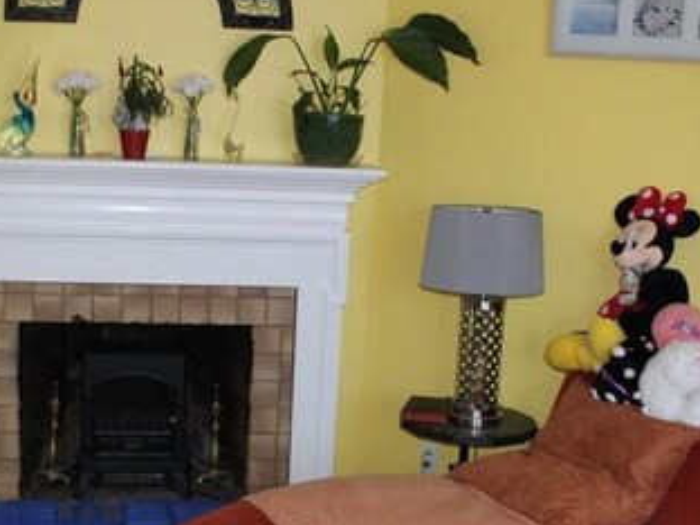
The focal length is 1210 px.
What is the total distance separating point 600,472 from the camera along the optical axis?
3.11 meters

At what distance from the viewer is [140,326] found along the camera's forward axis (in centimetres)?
432

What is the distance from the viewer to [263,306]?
414 cm

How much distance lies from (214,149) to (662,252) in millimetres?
1536

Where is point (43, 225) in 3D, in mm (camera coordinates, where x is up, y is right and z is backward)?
(121, -1003, -3958)

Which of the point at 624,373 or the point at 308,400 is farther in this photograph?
the point at 308,400

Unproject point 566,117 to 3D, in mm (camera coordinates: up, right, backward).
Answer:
(447, 672, -3838)

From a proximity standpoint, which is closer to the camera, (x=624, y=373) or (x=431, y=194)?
(x=624, y=373)

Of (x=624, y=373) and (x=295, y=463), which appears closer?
(x=624, y=373)

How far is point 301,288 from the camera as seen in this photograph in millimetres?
4133

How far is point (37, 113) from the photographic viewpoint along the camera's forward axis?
13.3 feet

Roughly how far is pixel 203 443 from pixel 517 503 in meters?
1.70

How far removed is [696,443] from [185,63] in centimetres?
208

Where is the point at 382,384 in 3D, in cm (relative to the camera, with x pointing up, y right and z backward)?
(-43, 11, -428)

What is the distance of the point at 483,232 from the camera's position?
3.53m

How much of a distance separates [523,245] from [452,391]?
0.82m

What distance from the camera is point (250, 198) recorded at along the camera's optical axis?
4.02 m

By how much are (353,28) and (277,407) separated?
1.32m

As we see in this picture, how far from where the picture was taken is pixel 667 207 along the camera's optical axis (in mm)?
3503

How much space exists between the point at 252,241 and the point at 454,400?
2.85 feet

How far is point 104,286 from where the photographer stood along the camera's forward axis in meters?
4.03
